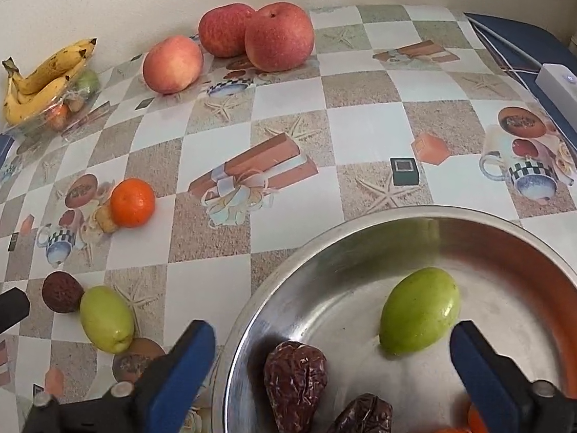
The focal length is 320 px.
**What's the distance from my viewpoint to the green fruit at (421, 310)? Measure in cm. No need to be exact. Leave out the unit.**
15

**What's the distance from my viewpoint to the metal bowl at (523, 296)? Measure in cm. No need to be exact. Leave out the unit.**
17

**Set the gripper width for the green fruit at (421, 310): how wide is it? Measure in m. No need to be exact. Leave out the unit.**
0.05

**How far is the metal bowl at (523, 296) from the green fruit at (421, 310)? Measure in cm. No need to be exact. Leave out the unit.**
8

